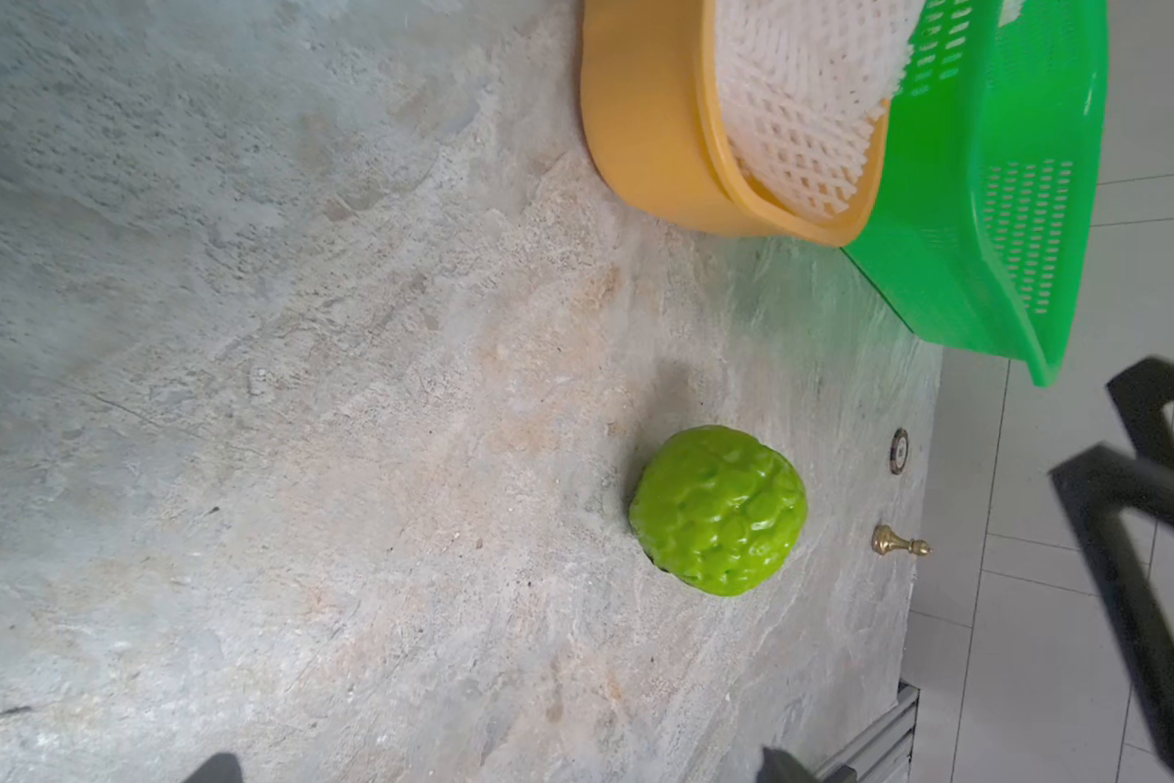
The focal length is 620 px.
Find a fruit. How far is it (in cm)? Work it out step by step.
Position in the image: (718, 510)
Edges: (679, 576), (758, 442)
Apparent size = sqrt((758 - 679)**2 + (576 - 442)**2) = 156 px
Actual size ~ 6.4 cm
Depth = focal length * actual size / apparent size = 620 * 6.4 / 156 = 25.4 cm
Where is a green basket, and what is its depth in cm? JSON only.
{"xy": [975, 237], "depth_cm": 30.7}
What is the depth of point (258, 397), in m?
0.174
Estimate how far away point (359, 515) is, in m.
0.199
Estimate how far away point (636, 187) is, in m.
0.243
